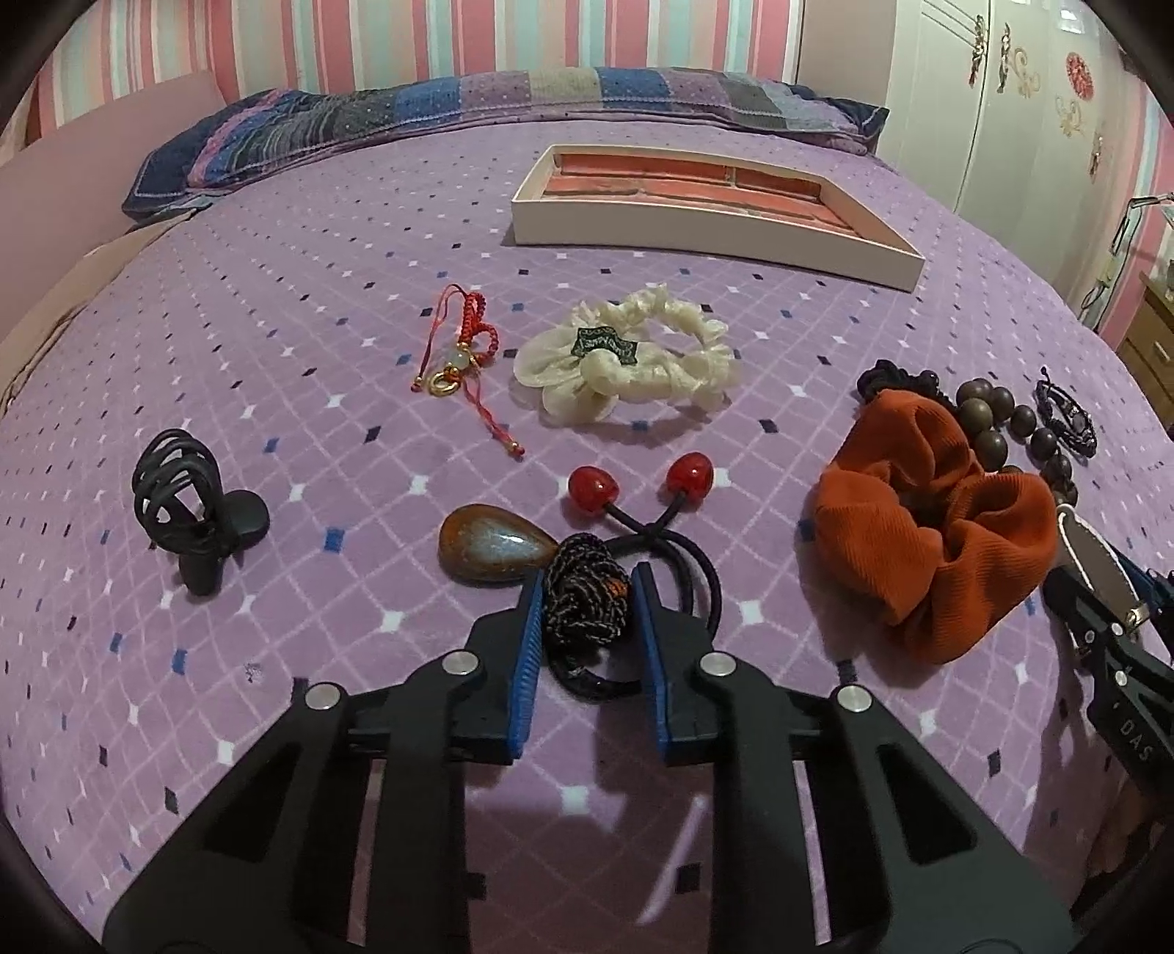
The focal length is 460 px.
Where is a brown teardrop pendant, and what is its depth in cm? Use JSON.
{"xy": [486, 544], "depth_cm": 12.8}
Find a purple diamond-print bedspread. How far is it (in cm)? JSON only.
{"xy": [266, 329], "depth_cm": 23.4}
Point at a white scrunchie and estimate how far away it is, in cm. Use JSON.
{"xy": [580, 389], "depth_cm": 16.9}
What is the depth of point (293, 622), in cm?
11.5
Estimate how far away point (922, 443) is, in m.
0.119
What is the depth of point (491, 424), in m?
0.171
